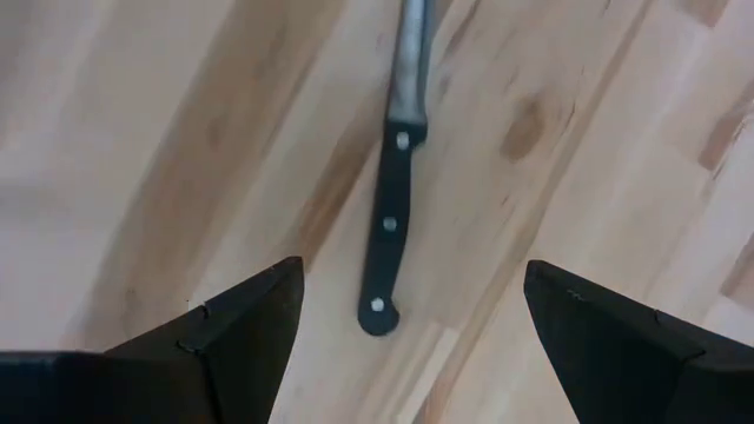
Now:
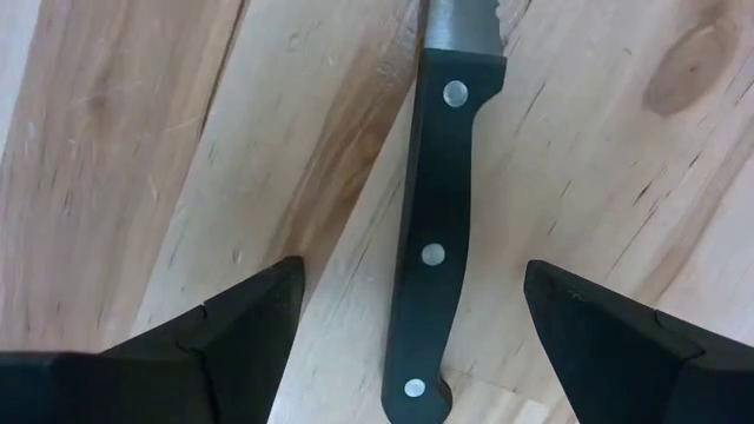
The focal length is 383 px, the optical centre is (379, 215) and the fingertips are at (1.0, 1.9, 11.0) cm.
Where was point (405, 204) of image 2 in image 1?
[374, 199]
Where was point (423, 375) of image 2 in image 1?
[383, 295]
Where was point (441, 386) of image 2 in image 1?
[393, 309]
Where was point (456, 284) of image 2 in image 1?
[401, 241]
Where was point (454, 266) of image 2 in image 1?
[400, 231]
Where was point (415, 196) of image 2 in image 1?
[379, 193]
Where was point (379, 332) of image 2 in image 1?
[356, 280]
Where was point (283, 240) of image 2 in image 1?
[298, 227]
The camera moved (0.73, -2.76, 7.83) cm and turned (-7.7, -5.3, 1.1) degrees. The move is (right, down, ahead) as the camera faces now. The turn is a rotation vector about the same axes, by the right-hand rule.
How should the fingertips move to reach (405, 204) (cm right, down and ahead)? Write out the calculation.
Same point in image 1: (374, 199)
Lens distortion: small
Corrected for the turn = (374, 199) rotated by (7.7, 5.3, -1.1) degrees = (409, 146)
Disparity in y = 146 - 204 = -58 px
Pixels from centre = 146 - 215 = -69 px
Depth = (focal length * move down - pixels from centre * move ahead) / disparity = (383 * (-2.76) - (-69) * 7.83) / (-58) = (-1057.08 - (-540.27)) / (-58) = -516.81 / (-58) = 8.9 cm
Right of the camera = (x - centre x) * depth / focal length = (405 - 379) * 8.9 / 383 = 0.6 cm
Down from the camera = (y - centre y) * depth / focal length = (204 - 215) * 8.9 / 383 = -0.3 cm
Offset = (right, down, depth) - fingertips = (0.6, -0.3, 8.9) - (1.0, 1.9, 11.0) = (-0.4, -2.2, -2.1) cm
Is that point where the fingertips would close? no
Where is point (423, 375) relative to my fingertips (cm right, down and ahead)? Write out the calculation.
Same point in image 1: (383, 295)
Lens distortion: small
Corrected for the turn = (383, 295) rotated by (7.7, 5.3, -1.1) degrees = (419, 242)
Disparity in y = 242 - 375 = -133 px
Pixels from centre = 242 - 215 = 27 px
Depth = (focal length * move down - pixels from centre * move ahead) / disparity = (383 * (-2.76) - 27 * 7.83) / (-133) = (-1057.08 - 211.41) / (-133) = -1268.49 / (-133) = 9.5 cm
Right of the camera = (x - centre x) * depth / focal length = (423 - 379) * 9.5 / 383 = 1.1 cm
Down from the camera = (y - centre y) * depth / focal length = (375 - 215) * 9.5 / 383 = 4.0 cm
Offset = (right, down, depth) - fingertips = (1.1, 4.0, 9.5) - (1.0, 1.9, 11.0) = (0.1, 2.1, -1.5) cm
Is that point where the fingertips would close? maybe
